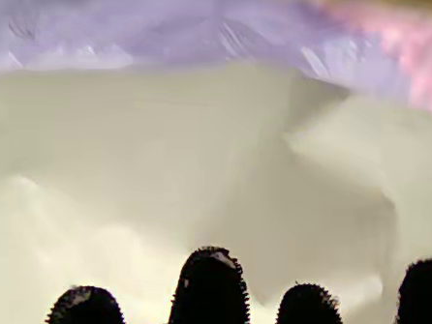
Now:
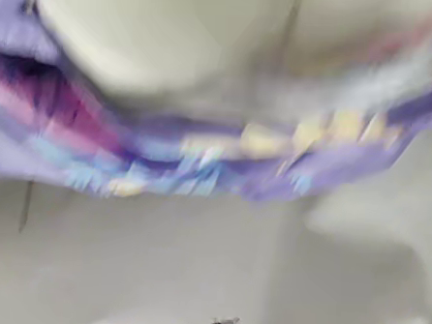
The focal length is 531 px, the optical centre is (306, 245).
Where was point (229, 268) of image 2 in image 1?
[187, 161]
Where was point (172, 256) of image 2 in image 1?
[126, 129]
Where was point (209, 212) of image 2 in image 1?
[182, 93]
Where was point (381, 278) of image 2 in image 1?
[350, 221]
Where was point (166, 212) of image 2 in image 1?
[132, 78]
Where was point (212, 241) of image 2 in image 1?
[176, 126]
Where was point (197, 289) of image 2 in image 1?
[144, 174]
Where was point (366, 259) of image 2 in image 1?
[340, 198]
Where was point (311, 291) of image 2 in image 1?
[271, 213]
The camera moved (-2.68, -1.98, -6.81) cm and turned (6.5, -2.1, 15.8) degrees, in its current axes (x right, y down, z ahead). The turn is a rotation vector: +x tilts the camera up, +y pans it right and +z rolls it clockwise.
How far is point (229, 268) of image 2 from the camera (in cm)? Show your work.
In image 1: (187, 161)
Lens distortion: small
Corrected for the turn = (187, 161) rotated by (-6.5, 2.1, -15.8) degrees = (198, 254)
Disparity in x = 198 - 229 = -31 px
Pixels from centre = 198 - 306 = -108 px
Depth = (focal length * move right - pixels from centre * move ahead) / disparity = (531 * (-2.68) - (-108) * (-6.81)) / (-31) = (-1423.08 - 735.48) / (-31) = -2158.56 / (-31) = 69.6 cm
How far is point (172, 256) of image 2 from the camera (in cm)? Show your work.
In image 1: (126, 129)
Lens distortion: small
Corrected for the turn = (126, 129) rotated by (-6.5, 2.1, -15.8) degrees = (133, 240)
Disparity in x = 133 - 172 = -39 px
Pixels from centre = 133 - 306 = -173 px
Depth = (focal length * move right - pixels from centre * move ahead) / disparity = (531 * (-2.68) - (-173) * (-6.81)) / (-39) = (-1423.08 - 1178.13) / (-39) = -2601.21 / (-39) = 66.7 cm
